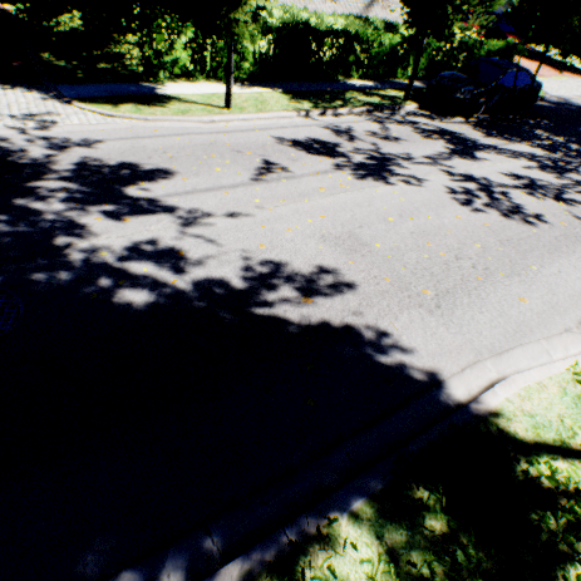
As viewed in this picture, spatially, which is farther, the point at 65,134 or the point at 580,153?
the point at 580,153

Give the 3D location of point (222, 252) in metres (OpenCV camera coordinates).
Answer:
(-0.99, -0.57, 5.82)

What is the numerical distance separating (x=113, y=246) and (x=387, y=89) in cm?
1333

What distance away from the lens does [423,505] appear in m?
3.41

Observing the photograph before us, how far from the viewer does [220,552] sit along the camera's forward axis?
122 inches

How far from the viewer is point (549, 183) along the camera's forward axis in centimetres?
966

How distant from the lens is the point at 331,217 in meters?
7.02

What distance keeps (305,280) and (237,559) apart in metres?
3.36

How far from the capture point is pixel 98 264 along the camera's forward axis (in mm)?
5275

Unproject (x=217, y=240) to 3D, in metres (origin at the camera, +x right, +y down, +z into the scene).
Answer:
(-1.11, -0.78, 6.04)

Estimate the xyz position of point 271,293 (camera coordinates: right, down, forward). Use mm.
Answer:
(-252, 10, 5309)

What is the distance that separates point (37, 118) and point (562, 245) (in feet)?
36.3

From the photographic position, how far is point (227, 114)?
10.3 m

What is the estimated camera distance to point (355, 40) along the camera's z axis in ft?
49.9

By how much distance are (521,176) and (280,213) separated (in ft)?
22.3

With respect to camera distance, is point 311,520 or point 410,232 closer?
point 311,520

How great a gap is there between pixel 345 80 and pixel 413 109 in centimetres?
333

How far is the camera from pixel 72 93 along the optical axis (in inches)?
393

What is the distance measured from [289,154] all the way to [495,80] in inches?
362

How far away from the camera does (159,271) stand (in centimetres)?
533

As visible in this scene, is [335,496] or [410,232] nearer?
[335,496]

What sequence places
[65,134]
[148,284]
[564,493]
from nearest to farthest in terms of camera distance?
1. [564,493]
2. [148,284]
3. [65,134]

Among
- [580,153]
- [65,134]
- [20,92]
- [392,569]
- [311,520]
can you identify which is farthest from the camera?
[580,153]
